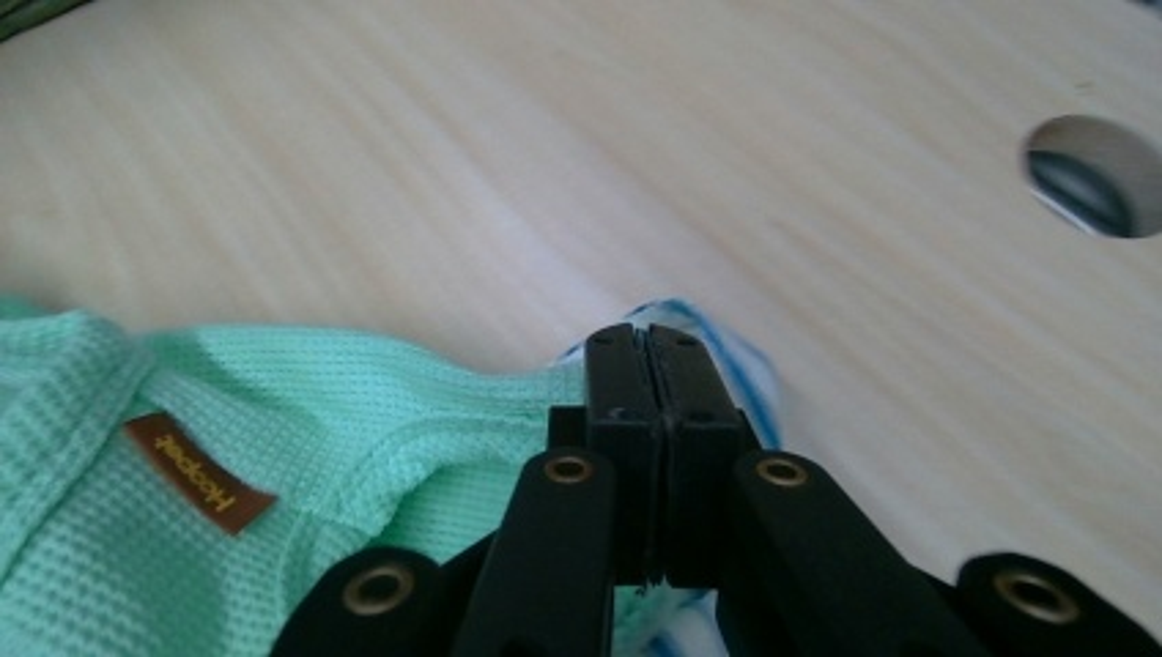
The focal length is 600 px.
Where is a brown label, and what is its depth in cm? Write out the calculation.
Pixel: (198, 474)
Edges: (131, 422), (254, 518)
Span in the image = √((254 − 131)² + (518 − 422)²) = 156 px
Physical span ≈ 3.3 cm
Depth = focal length × physical span ÷ span in the image = 600 × 3.3 ÷ 156 = 12.7 cm
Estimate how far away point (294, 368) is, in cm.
14.9
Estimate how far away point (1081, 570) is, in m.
0.15
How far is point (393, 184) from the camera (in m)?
0.19
